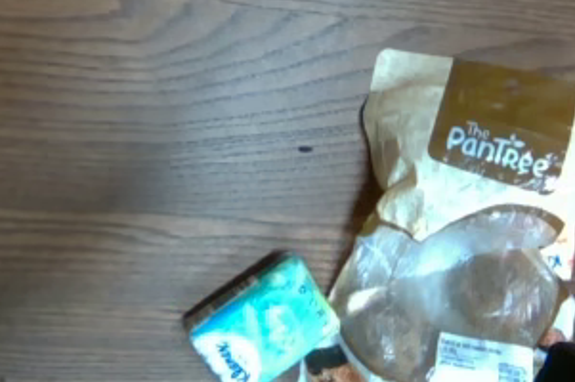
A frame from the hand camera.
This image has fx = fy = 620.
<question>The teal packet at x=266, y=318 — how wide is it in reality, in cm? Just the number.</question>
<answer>7.3</answer>
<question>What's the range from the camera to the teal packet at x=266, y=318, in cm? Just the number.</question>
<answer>34.3</answer>
